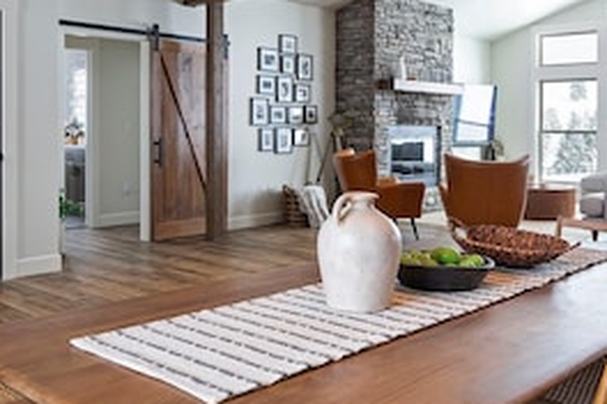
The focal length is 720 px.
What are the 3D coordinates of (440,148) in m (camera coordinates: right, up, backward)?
(1.96, 0.80, -10.34)

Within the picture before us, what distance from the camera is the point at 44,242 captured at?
5.75 m

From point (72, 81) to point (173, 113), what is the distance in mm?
2065

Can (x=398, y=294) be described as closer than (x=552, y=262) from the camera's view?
Yes

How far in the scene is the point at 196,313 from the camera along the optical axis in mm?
1855

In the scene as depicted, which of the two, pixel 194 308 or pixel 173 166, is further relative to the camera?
pixel 173 166

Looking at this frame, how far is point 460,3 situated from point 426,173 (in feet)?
8.14

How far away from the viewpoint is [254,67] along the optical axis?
827cm

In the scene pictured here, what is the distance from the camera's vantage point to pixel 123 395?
1300 millimetres

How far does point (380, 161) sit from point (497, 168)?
2921 mm

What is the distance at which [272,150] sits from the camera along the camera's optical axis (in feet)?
28.2

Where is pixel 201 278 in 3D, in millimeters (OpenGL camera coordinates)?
(-764, -556, -5513)

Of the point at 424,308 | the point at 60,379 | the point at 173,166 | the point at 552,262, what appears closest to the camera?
the point at 60,379

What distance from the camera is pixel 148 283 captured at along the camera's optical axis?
5.38m

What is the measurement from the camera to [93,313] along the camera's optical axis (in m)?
1.84

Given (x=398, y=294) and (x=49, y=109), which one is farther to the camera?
(x=49, y=109)

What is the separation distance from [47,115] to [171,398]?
4.79 m

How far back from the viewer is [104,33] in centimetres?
675

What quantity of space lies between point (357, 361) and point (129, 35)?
6082mm

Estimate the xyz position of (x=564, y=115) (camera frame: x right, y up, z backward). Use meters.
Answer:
(4.07, 1.37, -11.19)

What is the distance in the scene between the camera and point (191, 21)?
7.58m

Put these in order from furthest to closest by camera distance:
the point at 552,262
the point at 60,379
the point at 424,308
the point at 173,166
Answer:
1. the point at 173,166
2. the point at 552,262
3. the point at 424,308
4. the point at 60,379

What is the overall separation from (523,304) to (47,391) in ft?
3.94
